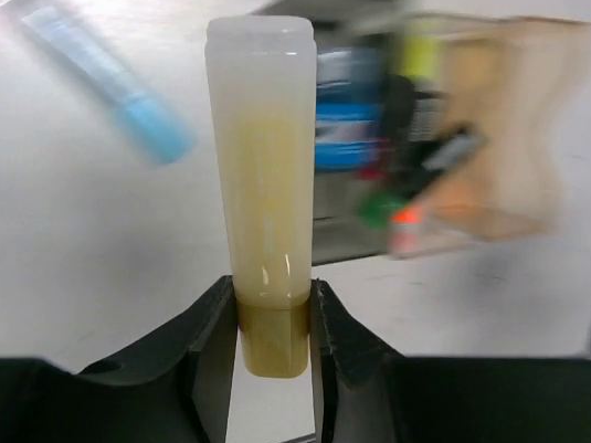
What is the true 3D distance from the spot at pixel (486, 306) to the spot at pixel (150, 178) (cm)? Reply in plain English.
The segment joining the spot at pixel (486, 306) and the spot at pixel (150, 178) has a length of 38.0cm.
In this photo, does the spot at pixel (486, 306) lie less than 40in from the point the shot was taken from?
Yes.
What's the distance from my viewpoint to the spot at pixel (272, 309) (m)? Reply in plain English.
The spot at pixel (272, 309) is at a depth of 0.129m.
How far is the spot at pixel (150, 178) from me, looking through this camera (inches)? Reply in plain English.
From the lens, the spot at pixel (150, 178) is about 11.4in away.
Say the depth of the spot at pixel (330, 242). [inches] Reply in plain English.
The estimated depth of the spot at pixel (330, 242) from the camera is 14.3in.
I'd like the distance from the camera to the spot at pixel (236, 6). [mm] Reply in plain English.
In camera coordinates, the spot at pixel (236, 6) has a depth of 287mm.
